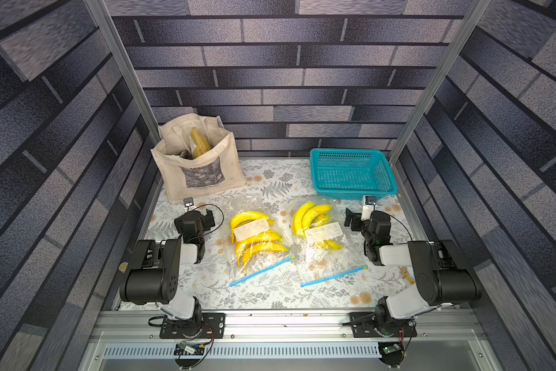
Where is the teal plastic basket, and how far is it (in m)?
(339, 174), 1.170 m
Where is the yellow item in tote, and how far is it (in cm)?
(202, 144), 95.7 cm
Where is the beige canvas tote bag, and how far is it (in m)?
(198, 157), 0.846 m
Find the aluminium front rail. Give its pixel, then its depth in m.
(296, 326), 0.772 m
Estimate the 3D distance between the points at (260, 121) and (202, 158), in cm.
38.4
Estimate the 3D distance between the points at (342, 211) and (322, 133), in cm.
39.5
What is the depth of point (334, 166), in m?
1.184
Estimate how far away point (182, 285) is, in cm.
83.8
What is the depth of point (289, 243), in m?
0.936
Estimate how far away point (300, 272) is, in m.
0.866
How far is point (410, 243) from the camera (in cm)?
52.6
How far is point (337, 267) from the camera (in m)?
0.880
